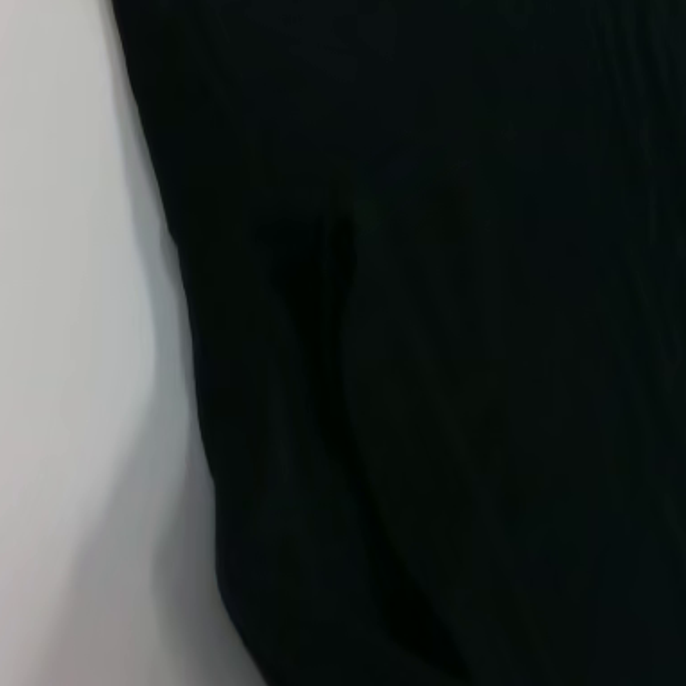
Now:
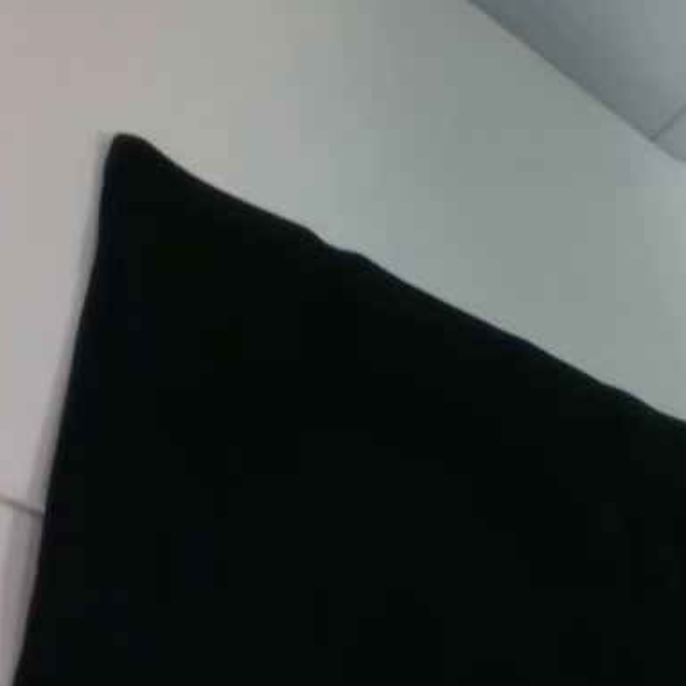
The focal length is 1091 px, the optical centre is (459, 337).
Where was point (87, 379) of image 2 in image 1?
out of view
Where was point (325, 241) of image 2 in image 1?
out of view
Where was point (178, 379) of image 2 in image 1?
out of view
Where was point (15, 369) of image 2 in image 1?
out of view
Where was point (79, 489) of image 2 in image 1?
out of view
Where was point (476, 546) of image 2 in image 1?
out of view
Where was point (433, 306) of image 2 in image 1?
out of view
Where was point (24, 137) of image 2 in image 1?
out of view
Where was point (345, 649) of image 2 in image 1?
out of view
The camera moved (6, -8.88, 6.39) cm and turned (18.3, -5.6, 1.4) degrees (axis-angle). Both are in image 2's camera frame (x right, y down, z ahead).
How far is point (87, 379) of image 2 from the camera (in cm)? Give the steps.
Match in image 1: out of view, so can't triangulate
Depth ≈ 33.8 cm
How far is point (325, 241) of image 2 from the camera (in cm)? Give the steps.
Match in image 1: out of view, so can't triangulate
Depth ≈ 47.9 cm
